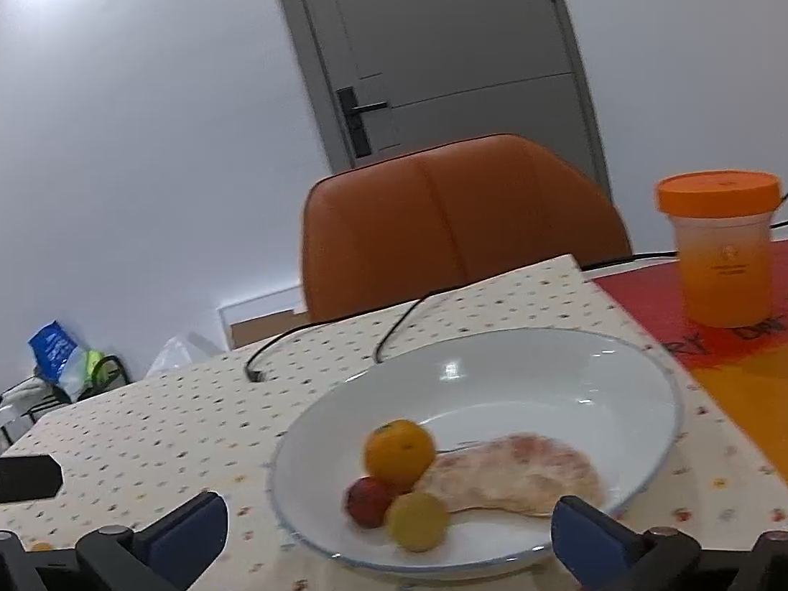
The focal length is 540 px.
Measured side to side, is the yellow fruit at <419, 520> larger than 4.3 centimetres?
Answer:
No
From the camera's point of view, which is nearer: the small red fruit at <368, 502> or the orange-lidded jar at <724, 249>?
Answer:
The small red fruit is the nearer one.
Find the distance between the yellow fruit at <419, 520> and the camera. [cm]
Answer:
Its depth is about 22.7 centimetres.
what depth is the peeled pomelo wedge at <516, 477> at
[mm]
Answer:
Maybe 238 millimetres.
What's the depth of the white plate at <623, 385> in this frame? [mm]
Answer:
Depth: 269 millimetres.
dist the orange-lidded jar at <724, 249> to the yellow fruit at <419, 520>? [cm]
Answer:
That's roughly 28.7 centimetres.
